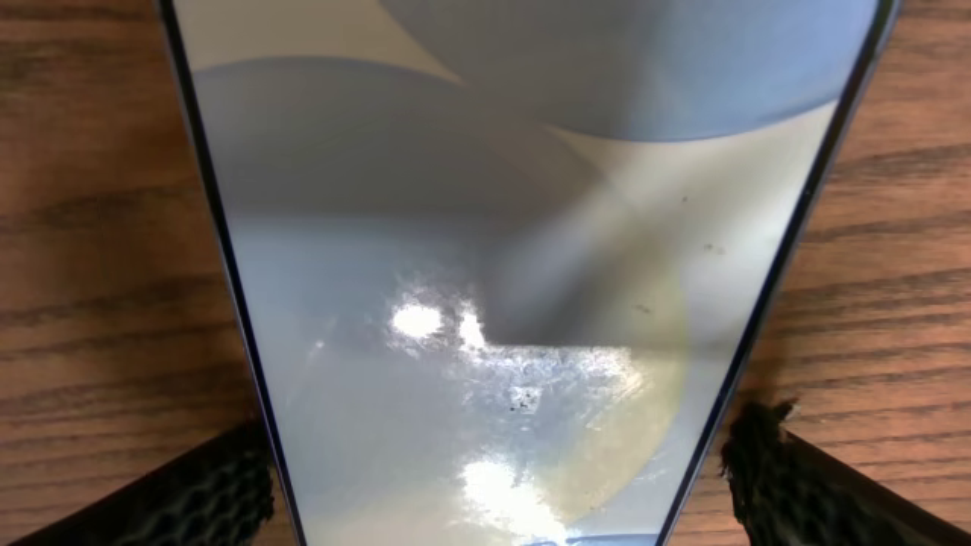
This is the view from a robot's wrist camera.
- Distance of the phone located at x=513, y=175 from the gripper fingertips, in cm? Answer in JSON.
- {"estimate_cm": 5.6}
